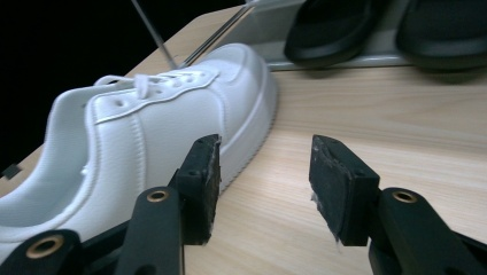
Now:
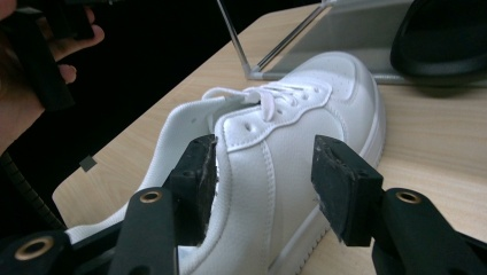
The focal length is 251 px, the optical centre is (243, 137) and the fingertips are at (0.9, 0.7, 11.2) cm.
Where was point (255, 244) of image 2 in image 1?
[128, 200]
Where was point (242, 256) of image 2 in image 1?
[113, 209]
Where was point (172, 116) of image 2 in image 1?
[60, 101]
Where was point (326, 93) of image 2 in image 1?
[211, 76]
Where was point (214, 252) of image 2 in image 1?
[84, 207]
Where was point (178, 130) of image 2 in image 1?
[68, 114]
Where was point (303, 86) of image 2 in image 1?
[194, 72]
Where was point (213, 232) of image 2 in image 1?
[83, 190]
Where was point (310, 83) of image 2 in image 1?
[202, 69]
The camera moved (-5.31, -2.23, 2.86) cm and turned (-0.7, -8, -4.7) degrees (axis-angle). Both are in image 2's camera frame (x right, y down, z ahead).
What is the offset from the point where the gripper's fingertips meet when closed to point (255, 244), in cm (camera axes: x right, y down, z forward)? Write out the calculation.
Match in image 1: (128, 200)
Lens distortion: small
Without the rotation = (128, 200) rotated by (0.7, 8, 4.7) degrees = (164, 186)
Shift in x = 164 - 255 = -91 px
Pixels from centre = 164 - 243 = -79 px
Depth = (focal length * move right - pixels from centre * move ahead) / shift = (251 * (-5.31) - (-79) * 2.86) / (-91) = (-1332.81 - (-225.94)) / (-91) = -1106.87 / (-91) = 12.2 cm
Right of the camera = (x - centre x) * depth / focal length = (255 - 243) * 12.2 / 251 = 0.6 cm
Down from the camera = (y - centre y) * depth / focal length = (244 - 137) * 12.2 / 251 = 5.2 cm
From the fingertips = (right, down, depth) - fingertips = (0.6, 5.2, 12.2) - (0.9, 0.7, 11.2) = (-0.3, 4.5, 1.0) cm
Between the fingers? no
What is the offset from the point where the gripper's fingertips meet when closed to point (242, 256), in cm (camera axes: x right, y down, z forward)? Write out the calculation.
Match in image 1: (113, 209)
Lens distortion: small
Without the rotation = (113, 209) rotated by (0.7, 8, 4.7) degrees = (150, 193)
Shift in x = 150 - 242 = -92 px
Pixels from centre = 150 - 243 = -93 px
Depth = (focal length * move right - pixels from centre * move ahead) / shift = (251 * (-5.31) - (-93) * 2.86) / (-92) = (-1332.81 - (-265.98)) / (-92) = -1066.83 / (-92) = 11.6 cm
Right of the camera = (x - centre x) * depth / focal length = (242 - 243) * 11.6 / 251 = 0.0 cm
Down from the camera = (y - centre y) * depth / focal length = (256 - 137) * 11.6 / 251 = 5.5 cm
From the fingertips = (right, down, depth) - fingertips = (0.0, 5.5, 11.6) - (0.9, 0.7, 11.2) = (-0.9, 4.8, 0.4) cm
Between the fingers? no
